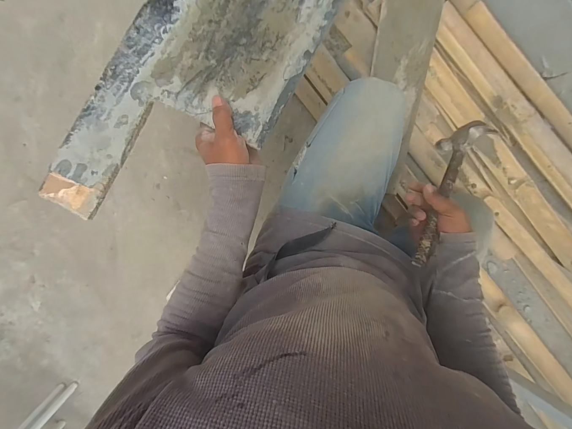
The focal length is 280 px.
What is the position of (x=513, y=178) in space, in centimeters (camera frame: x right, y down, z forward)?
(59.9, -9.5, 74.7)

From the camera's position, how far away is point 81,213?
388 millimetres

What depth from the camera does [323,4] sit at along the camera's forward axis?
38.5cm

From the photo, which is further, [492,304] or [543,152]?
[492,304]

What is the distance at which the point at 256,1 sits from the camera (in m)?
0.387

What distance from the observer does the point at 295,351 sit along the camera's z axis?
8.73 inches

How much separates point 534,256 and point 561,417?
0.399 metres

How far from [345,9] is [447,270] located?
636mm

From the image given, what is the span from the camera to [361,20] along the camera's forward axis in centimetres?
68.0

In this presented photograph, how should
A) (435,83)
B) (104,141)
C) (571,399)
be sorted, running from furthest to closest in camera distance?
(571,399), (435,83), (104,141)

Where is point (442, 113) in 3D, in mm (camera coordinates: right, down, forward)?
(390, -251, 708)

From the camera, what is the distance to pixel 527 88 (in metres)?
0.701

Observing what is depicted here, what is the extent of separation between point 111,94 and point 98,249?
2.022 ft

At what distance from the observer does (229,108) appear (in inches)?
14.78

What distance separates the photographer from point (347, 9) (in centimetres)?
68.2

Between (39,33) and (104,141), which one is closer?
(104,141)

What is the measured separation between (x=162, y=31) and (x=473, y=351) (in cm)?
62.6

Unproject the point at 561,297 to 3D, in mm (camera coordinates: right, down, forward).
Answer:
(780, 234, 805)

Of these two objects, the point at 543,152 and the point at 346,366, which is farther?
the point at 543,152

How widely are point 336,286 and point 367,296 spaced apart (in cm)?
4.1

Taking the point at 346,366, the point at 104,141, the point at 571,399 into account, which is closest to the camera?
the point at 346,366

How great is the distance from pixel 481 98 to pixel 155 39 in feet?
2.389

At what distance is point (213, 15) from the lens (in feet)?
1.274
